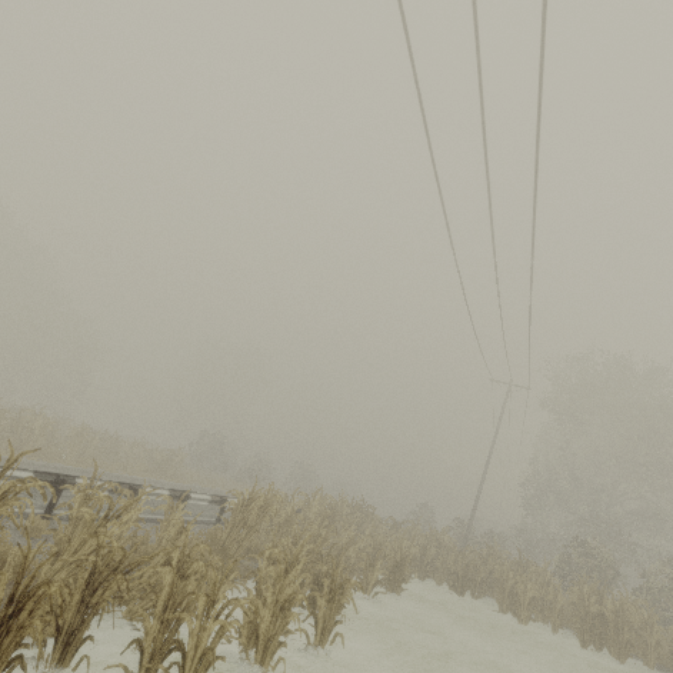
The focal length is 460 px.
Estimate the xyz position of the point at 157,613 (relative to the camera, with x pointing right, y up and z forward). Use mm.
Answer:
(-2000, -3156, 5527)

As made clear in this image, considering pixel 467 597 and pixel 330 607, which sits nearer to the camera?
pixel 330 607

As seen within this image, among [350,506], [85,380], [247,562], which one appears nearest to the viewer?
[247,562]

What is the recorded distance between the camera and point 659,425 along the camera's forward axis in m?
28.7

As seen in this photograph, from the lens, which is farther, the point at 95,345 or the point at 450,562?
the point at 95,345

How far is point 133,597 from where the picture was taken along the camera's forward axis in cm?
717

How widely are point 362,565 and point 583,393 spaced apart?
28.0 metres

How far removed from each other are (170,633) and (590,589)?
45.4 feet

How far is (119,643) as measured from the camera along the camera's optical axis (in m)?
6.92

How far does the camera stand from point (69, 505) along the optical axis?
769cm

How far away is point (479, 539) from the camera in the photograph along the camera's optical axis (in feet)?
96.5

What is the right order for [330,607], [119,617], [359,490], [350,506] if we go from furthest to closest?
[359,490], [350,506], [330,607], [119,617]

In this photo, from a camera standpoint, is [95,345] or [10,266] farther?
[95,345]

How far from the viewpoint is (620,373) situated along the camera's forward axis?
3217cm

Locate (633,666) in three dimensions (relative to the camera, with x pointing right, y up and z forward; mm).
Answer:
(8915, -9825, 13358)

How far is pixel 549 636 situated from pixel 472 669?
587 cm

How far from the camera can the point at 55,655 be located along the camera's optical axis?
5149 mm
